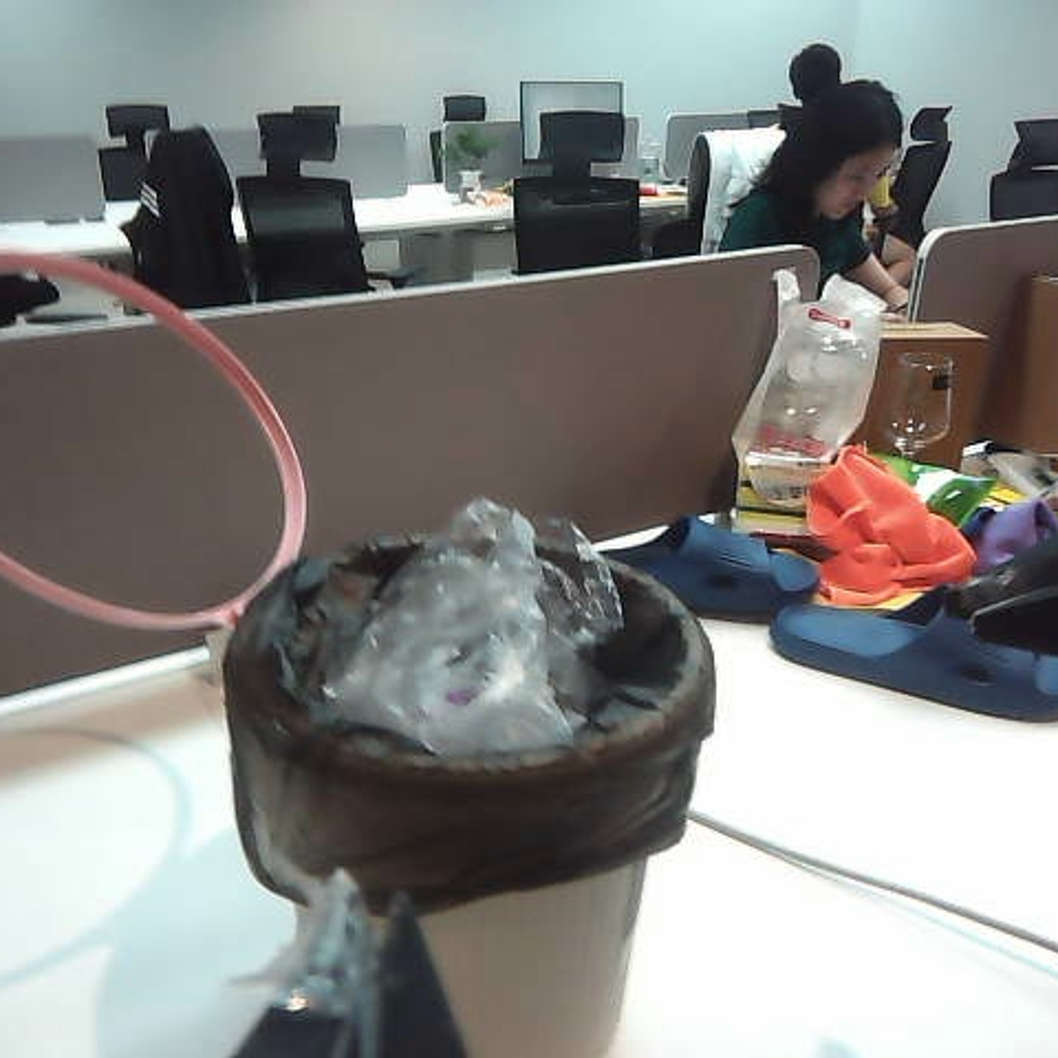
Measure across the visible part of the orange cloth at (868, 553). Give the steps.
True size ≈ 15.1 cm
Edge pixels: (828, 598), (918, 498)
Size in pixels = sqrt((918 - 828)^2 + (598 - 498)^2) = 135 px
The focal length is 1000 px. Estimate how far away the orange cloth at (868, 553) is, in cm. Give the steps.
Depth = focal length * true size / size in pixels = 1000 * 15.1 / 135 = 111.9 cm
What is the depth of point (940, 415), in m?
1.20
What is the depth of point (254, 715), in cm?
46.4
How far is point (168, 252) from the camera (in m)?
2.98
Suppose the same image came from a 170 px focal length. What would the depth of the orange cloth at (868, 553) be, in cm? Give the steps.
Depth = focal length * true size / size in pixels = 170 * 15.1 / 135 = 19.0 cm
